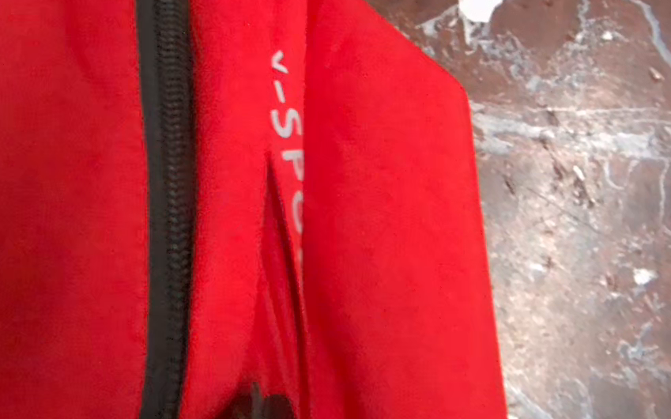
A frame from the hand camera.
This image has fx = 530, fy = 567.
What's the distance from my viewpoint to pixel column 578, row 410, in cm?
14.9 centimeters.
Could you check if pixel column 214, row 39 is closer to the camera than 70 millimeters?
No.
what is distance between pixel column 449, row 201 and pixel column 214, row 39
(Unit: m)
0.065 meters.
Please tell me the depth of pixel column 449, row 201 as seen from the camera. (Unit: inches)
5.1 inches.
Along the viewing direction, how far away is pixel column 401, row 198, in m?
0.127 meters.
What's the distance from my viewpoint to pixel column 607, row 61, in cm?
14.9 centimeters.
